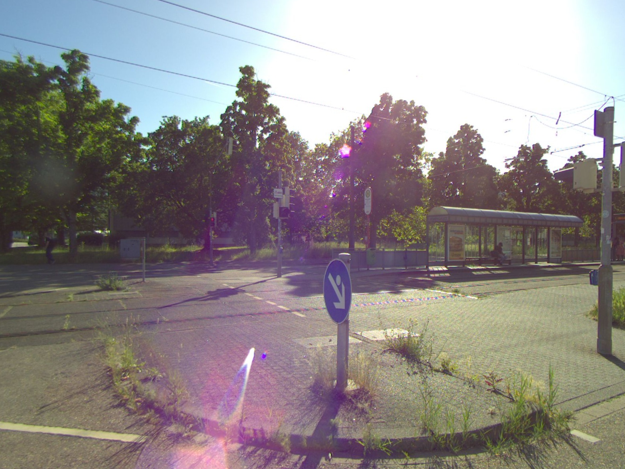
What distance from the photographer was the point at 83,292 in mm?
9878

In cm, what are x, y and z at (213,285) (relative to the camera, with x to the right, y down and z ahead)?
(-291, 144, 1152)

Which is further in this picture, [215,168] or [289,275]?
[215,168]

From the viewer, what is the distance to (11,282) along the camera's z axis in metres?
12.1

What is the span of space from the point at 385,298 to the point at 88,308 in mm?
6450

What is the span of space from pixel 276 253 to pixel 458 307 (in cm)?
2176

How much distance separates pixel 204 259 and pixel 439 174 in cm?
2549

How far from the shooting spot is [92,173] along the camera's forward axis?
23583 millimetres

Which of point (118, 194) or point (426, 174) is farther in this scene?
point (426, 174)

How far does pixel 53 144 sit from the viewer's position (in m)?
24.8

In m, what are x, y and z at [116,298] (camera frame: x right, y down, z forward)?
(-4.50, 1.43, 9.01)

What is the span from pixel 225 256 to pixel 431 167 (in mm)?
24197

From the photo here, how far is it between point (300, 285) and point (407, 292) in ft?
10.5

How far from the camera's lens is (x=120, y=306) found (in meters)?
8.03

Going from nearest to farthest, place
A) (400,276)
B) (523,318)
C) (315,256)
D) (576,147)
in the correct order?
(523,318)
(400,276)
(315,256)
(576,147)

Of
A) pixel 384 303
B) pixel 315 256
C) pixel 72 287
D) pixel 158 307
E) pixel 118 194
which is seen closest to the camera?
pixel 158 307

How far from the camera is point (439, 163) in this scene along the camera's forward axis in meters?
40.7

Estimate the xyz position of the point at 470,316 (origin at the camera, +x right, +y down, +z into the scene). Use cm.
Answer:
(299, 149, 745)

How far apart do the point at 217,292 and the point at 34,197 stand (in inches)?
825

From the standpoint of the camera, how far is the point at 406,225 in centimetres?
4077

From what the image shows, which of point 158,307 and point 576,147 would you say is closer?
point 158,307

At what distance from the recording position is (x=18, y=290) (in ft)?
32.2

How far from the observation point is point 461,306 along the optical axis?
8.32 meters
